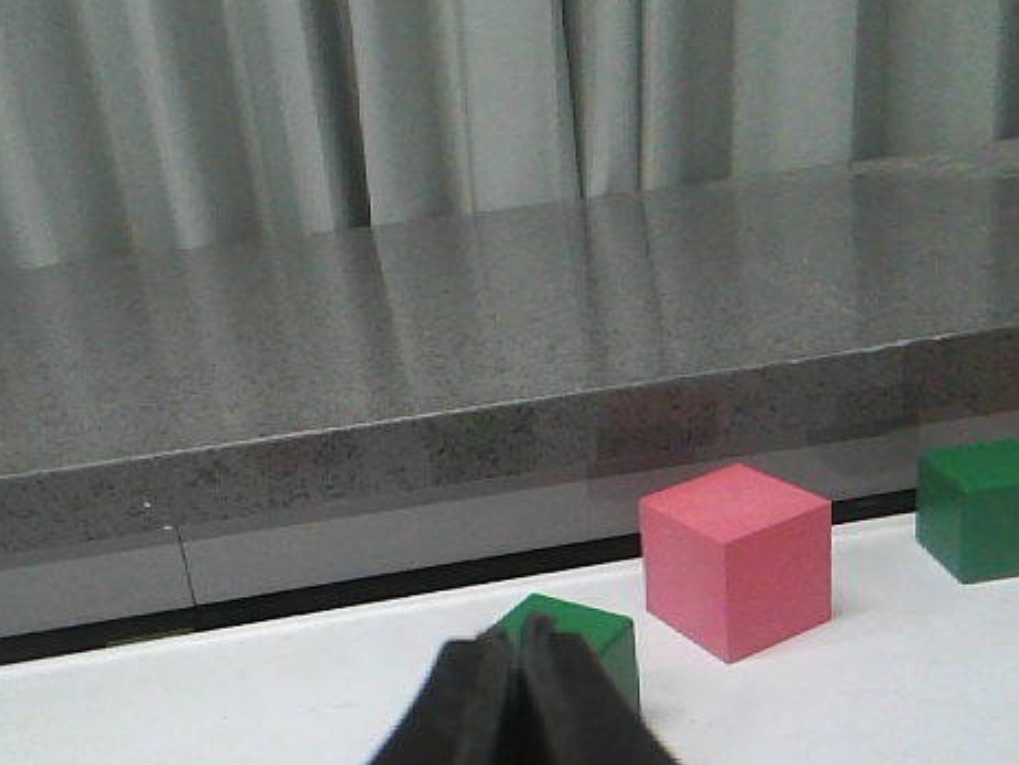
(1) Would you mind estimating how wide the pink cube at (737, 539) is?
A) 33.6 centimetres
B) 8.1 centimetres
C) 4.0 centimetres
D) 16.6 centimetres
Solution: B)
(2) Please report the distance between the lens and the pink cube at (737, 539).
A) 88.7 centimetres
B) 22.8 centimetres
C) 45.0 centimetres
Solution: C)
